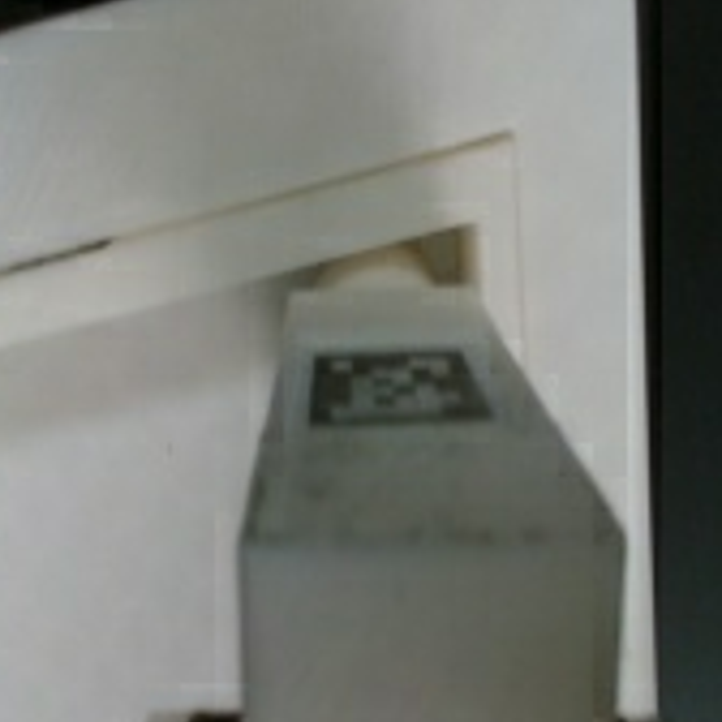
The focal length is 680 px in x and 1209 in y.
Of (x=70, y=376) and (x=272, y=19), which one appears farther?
(x=70, y=376)

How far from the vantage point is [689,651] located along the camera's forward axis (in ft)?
0.513

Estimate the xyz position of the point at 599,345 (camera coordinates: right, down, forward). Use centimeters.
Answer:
(4.0, -0.1, 11.5)

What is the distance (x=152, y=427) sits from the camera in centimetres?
14.1

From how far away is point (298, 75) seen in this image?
0.357ft

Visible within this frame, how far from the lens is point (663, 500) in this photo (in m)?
0.151

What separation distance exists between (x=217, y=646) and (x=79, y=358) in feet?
0.147

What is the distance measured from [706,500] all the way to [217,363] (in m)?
0.109

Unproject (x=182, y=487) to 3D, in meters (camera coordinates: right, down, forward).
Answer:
(-0.038, 0.015, 0.143)

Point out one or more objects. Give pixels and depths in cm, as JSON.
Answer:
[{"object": "leg", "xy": [410, 552], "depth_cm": 5.6}]

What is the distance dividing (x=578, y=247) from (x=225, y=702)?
93 mm

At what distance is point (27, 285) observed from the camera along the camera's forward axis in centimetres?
11.2

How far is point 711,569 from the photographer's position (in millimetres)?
154

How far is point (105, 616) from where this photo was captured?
0.147 metres

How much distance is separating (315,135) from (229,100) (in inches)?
0.55

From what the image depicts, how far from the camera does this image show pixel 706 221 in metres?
0.143
